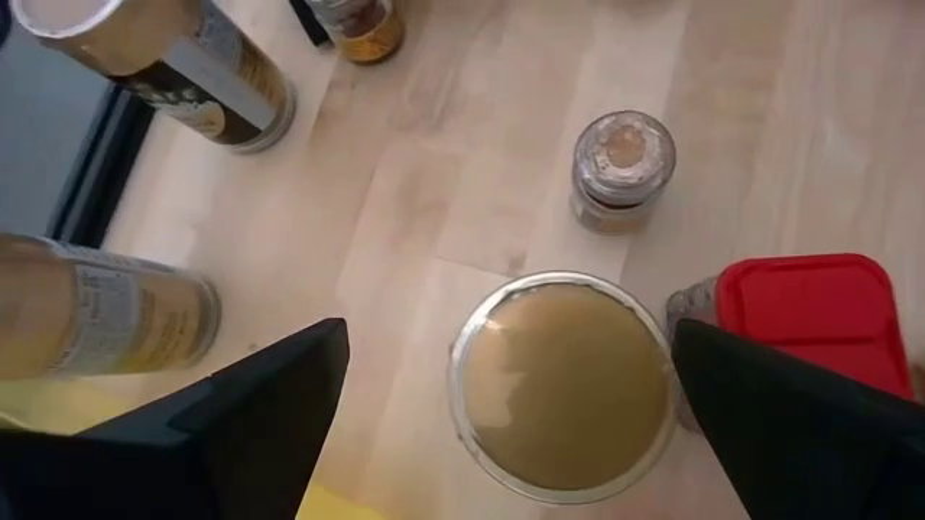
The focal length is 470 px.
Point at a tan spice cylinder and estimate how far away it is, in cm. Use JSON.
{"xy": [107, 312], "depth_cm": 19.8}
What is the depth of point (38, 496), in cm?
3.8
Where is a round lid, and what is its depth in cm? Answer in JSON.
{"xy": [625, 149], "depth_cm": 18.1}
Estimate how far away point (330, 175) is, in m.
0.27
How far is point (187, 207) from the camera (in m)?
0.28
